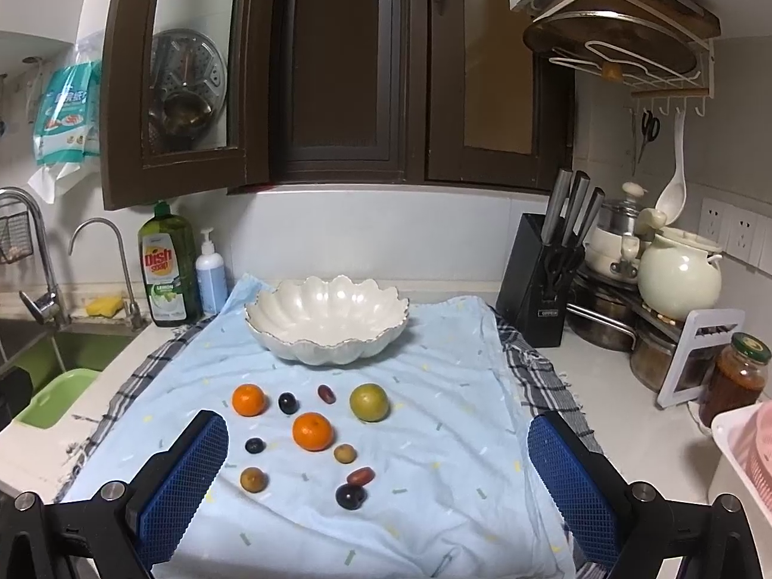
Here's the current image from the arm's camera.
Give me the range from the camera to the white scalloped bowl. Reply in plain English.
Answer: In camera coordinates, the white scalloped bowl has a depth of 27.6 in.
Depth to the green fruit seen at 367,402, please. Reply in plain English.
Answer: From the lens, the green fruit seen at 367,402 is about 17.3 in away.
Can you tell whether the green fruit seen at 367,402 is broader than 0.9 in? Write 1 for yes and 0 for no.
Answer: 1
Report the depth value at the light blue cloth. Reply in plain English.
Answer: The distance from the camera to the light blue cloth comes out to 10.4 in.
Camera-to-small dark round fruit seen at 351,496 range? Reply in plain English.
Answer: The z-distance from the camera to the small dark round fruit seen at 351,496 is 12.8 in.
